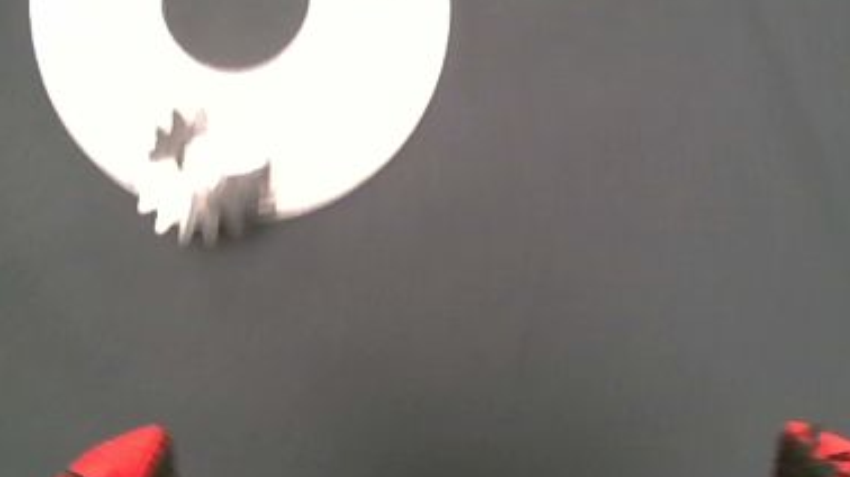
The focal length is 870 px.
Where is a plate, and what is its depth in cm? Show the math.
Position in the image: (347, 77)
Edges: (30, 7), (450, 7)
Apparent span = 450 - 30 = 420 px
True span ≈ 13.9 cm
Depth = focal length * true span / apparent span = 870 * 13.9 / 420 = 28.8 cm
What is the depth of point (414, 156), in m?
0.28
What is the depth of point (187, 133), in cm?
28.1
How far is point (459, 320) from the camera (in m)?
0.29
